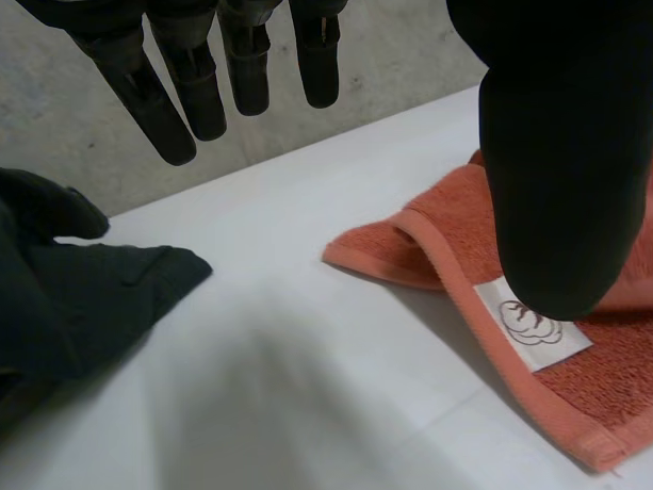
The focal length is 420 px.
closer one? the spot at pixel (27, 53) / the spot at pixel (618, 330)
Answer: the spot at pixel (618, 330)
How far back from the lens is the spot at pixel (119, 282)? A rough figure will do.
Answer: ~30 centimeters
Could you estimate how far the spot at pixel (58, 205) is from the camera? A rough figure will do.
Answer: ~35 centimeters
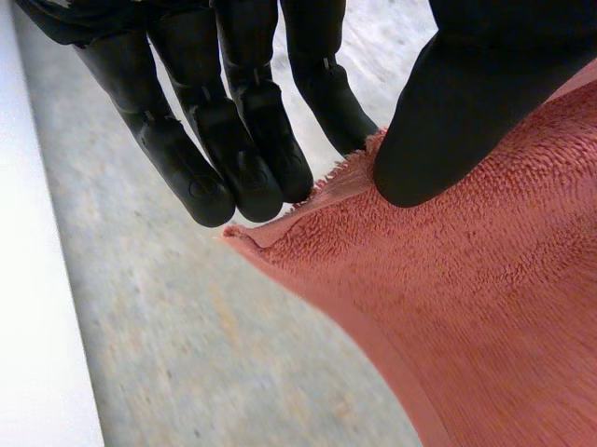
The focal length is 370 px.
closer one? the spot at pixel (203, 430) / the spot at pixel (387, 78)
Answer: the spot at pixel (203, 430)
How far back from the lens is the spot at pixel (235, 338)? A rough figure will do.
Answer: ~58 centimeters
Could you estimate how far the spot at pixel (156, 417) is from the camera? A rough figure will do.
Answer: ~54 centimeters
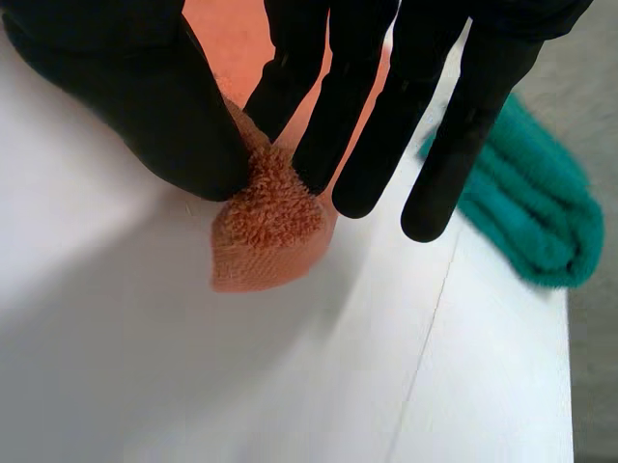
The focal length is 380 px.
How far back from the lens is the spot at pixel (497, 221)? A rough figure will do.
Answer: ~31 centimeters
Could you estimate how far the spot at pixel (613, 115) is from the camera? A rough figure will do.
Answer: ~57 centimeters
